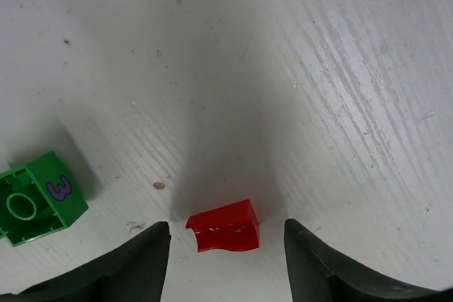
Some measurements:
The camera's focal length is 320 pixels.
If the camera photo were rotated 360 degrees, which side of the green brick seen at <35, 200> would the tiny red lego seen at <230, 227> appear on: left or right?
=> right
Tallying items from right to left across the image, does the green brick seen at <35, 200> get tallied before the tiny red lego seen at <230, 227>?
=> no
